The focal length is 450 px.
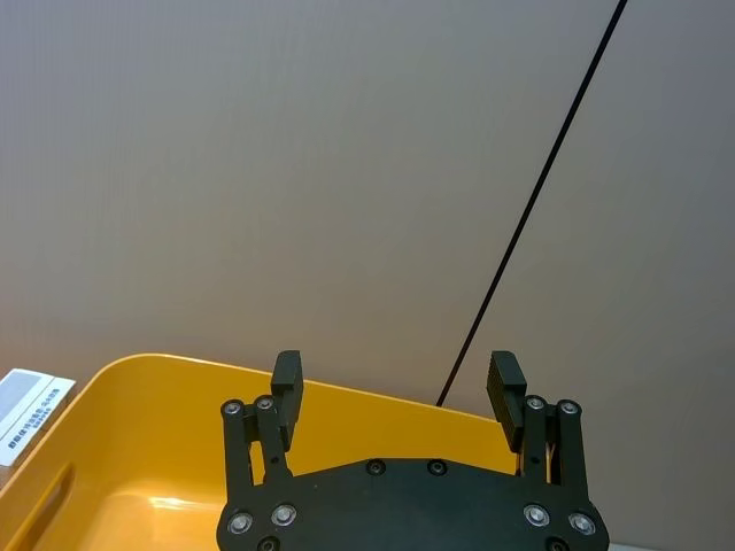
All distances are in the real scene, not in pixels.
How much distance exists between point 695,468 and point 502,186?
0.306 meters

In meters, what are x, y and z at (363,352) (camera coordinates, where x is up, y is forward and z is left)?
(-0.053, 0.308, 0.004)

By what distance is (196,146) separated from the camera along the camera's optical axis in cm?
24.2

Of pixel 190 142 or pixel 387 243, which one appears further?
pixel 387 243

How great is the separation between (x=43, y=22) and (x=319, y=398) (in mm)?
257

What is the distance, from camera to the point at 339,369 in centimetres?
31.4

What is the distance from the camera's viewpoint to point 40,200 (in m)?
0.252

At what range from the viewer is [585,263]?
27.9 cm

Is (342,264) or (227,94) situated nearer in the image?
(227,94)

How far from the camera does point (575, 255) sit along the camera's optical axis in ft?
0.908

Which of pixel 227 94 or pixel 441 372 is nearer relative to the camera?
pixel 227 94

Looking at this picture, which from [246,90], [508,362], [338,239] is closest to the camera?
[508,362]

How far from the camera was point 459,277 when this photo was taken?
0.283 meters

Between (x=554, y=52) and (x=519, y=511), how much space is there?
213 millimetres

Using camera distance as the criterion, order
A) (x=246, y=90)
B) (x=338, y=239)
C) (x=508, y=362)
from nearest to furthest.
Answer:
(x=508, y=362)
(x=246, y=90)
(x=338, y=239)

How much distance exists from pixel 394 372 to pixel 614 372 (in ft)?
0.518

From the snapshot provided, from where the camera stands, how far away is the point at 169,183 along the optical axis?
251mm

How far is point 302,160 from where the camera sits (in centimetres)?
24.7

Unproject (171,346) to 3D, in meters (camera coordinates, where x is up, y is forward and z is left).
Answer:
(-0.047, 0.301, 0.132)

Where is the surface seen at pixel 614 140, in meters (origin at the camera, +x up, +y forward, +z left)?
(0.074, 0.245, -0.134)

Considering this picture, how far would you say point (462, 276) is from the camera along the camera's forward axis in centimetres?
28.2

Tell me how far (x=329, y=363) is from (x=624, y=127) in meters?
0.228

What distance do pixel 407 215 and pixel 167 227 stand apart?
0.140 meters
